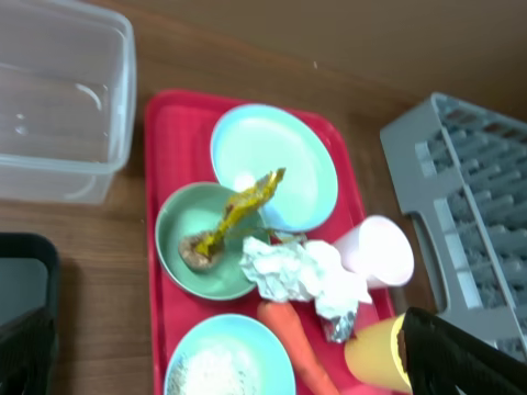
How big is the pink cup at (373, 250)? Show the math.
Physical size: about 7.3 cm
Edges: (357, 227), (399, 285)
Apparent size = sqrt((399 - 357)^2 + (285 - 227)^2) = 72 px
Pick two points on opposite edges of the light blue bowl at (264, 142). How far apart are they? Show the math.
Physical size: about 18.8 cm
Edges: (221, 117), (330, 213)
Apparent size = sqrt((330 - 221)^2 + (213 - 117)^2) = 145 px
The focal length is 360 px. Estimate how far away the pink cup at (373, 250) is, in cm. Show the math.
Depth = focal length * physical size / apparent size = 360 * 7.3 / 72 = 36.5 cm
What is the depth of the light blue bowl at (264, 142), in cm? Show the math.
Depth = focal length * physical size / apparent size = 360 * 18.8 / 145 = 46.7 cm
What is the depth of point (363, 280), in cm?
36.9
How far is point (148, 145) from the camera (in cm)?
40.7
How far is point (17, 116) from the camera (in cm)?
37.3
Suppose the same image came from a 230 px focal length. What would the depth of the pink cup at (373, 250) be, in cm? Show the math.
Depth = focal length * physical size / apparent size = 230 * 7.3 / 72 = 23.3 cm
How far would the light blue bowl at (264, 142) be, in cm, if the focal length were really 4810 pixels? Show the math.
Depth = focal length * physical size / apparent size = 4810 * 18.8 / 145 = 623.6 cm
